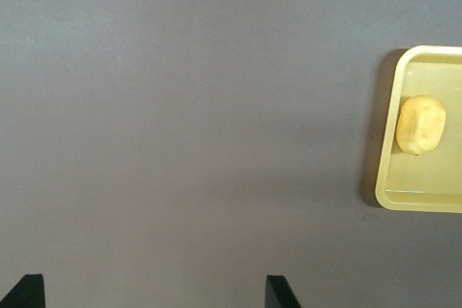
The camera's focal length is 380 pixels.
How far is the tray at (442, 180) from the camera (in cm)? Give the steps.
Real size ≈ 25.6 cm
Edges: (430, 210), (437, 46)
Size in the image = √((437 − 430)² + (210 − 46)²) = 164 px
Depth = focal length × real size ÷ size in the image = 380 × 25.6 ÷ 164 = 59.3 cm
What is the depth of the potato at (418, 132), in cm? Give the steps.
Real size ≈ 9.0 cm
Edges: (414, 154), (427, 96)
Size in the image = √((427 − 414)² + (154 − 96)²) = 59 px
Depth = focal length × real size ÷ size in the image = 380 × 9.0 ÷ 59 = 58.0 cm
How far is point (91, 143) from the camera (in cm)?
62.0
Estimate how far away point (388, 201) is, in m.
0.603
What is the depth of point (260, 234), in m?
0.644
